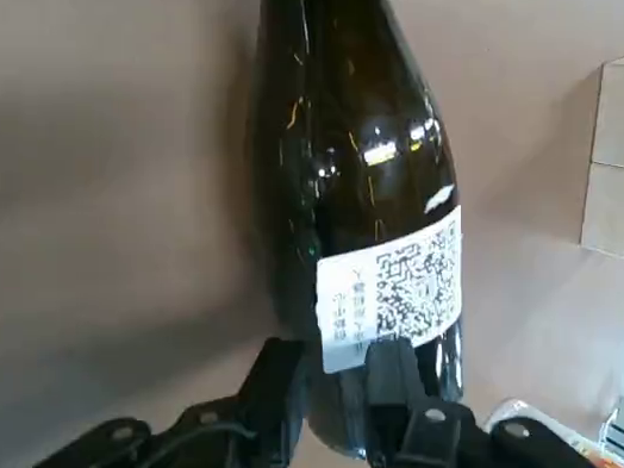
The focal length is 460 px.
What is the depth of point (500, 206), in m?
0.369
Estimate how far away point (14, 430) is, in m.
0.165
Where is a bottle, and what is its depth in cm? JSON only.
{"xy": [356, 195], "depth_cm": 15.2}
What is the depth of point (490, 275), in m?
0.389
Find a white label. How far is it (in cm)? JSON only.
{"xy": [395, 288], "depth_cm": 16.5}
